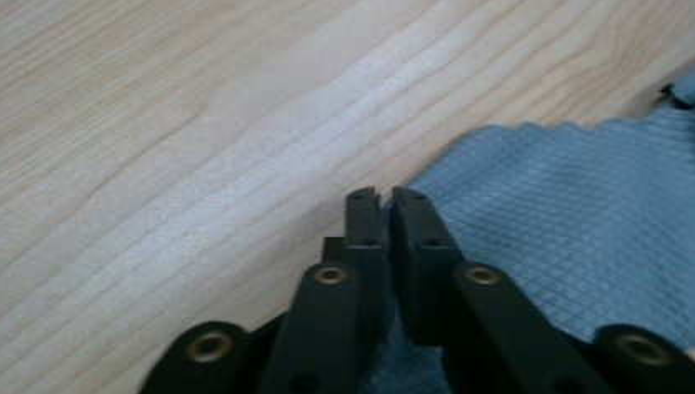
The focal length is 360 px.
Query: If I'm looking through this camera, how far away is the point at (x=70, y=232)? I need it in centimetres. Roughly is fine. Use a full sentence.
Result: The point at (x=70, y=232) sits 11 centimetres from the camera.
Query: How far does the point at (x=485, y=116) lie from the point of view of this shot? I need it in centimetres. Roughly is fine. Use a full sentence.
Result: Looking through the camera, the point at (x=485, y=116) is about 12 centimetres away.
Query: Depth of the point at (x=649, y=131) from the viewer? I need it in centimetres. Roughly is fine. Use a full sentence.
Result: The camera sees the point at (x=649, y=131) at a depth of 10 centimetres.
